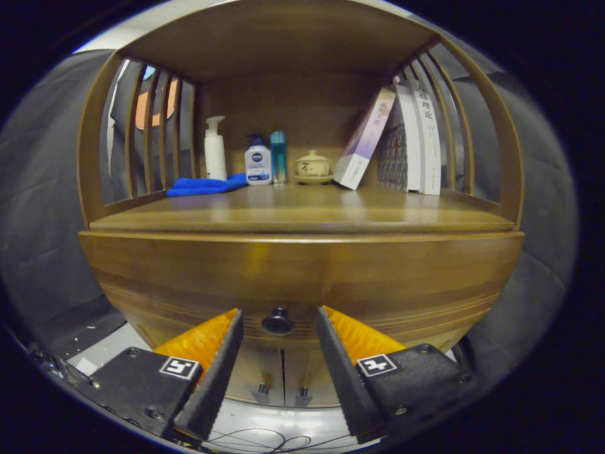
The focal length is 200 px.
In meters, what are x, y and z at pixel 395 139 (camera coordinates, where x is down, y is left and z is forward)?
(-0.193, -0.187, 0.330)

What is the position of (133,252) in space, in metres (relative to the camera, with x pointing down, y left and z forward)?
(0.028, 0.158, 0.141)

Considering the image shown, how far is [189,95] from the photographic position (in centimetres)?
37.8

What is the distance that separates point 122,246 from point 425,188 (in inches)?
17.39

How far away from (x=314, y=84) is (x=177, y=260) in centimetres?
53.1

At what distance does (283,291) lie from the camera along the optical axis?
0.482 ft

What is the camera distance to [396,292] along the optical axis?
148 millimetres

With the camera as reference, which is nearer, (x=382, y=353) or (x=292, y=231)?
(x=382, y=353)

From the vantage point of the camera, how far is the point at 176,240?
0.134 metres

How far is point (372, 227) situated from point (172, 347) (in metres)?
0.156

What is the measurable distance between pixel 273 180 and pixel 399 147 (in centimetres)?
28.9

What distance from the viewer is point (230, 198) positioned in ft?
0.871

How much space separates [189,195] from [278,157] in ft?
0.705

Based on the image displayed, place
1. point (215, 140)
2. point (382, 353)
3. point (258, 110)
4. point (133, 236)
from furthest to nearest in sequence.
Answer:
point (258, 110), point (215, 140), point (133, 236), point (382, 353)

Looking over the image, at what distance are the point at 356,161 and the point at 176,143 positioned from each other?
0.386 metres

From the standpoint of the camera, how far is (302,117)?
429 mm

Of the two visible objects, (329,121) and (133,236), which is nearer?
(133,236)

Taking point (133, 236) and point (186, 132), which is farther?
point (186, 132)

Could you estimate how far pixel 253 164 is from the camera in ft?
1.403

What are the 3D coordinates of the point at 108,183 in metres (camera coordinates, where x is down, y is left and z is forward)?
(-0.256, 0.940, 0.619)

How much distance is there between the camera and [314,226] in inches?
5.70

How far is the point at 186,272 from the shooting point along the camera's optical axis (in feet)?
0.473

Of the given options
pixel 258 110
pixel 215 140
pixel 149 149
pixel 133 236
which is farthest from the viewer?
pixel 258 110
